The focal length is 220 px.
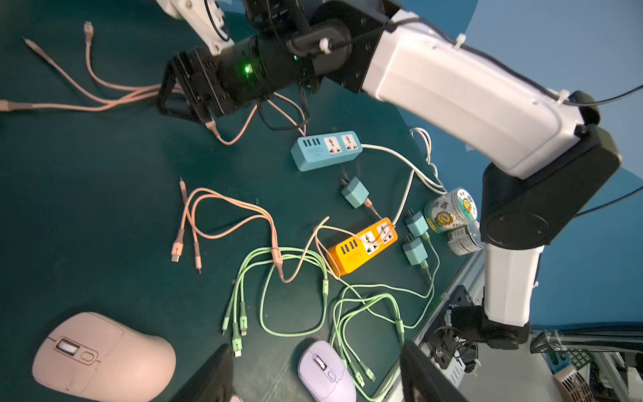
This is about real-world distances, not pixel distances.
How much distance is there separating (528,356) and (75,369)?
0.936 m

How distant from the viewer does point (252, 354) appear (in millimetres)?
291

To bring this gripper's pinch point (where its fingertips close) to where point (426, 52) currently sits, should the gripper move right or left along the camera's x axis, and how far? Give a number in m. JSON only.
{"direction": "right", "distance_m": 0.089}

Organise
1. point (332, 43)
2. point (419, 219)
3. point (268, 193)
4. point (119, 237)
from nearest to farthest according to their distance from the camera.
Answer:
point (332, 43) < point (119, 237) < point (268, 193) < point (419, 219)

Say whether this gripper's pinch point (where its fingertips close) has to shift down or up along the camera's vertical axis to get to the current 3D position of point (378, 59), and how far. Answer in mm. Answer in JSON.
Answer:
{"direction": "up", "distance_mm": 178}

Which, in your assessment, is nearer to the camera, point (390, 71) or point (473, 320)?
point (390, 71)

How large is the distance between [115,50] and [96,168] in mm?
178

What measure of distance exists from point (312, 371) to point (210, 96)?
34.3 cm

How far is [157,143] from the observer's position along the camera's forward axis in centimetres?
31.1

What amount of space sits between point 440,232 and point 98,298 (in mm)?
648

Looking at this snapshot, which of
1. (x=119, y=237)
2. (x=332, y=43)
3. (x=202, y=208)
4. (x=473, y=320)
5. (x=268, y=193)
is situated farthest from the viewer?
(x=473, y=320)

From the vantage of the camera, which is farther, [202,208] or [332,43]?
[202,208]

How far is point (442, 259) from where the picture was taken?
55.3cm

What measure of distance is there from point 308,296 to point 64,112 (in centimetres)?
38.2

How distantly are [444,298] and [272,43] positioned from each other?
551 millimetres

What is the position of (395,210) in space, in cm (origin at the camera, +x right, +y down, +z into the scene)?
(18.0, -1.6, 52.0)

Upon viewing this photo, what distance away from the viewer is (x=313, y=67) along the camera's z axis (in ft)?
0.689

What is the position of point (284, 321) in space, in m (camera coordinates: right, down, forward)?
(-0.046, 0.138, 0.324)

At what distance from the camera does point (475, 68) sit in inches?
7.12

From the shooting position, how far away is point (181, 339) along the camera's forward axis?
260mm

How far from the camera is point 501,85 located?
18.0cm

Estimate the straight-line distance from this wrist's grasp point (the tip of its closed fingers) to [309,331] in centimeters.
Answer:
26.4

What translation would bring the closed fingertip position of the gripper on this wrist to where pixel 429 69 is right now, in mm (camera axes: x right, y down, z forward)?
(93, -166, 93)

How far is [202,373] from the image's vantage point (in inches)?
3.02

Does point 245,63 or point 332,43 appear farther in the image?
point 245,63

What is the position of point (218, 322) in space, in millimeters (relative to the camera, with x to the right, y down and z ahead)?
(-124, 122, 283)

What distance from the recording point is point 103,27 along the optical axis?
1.061ft
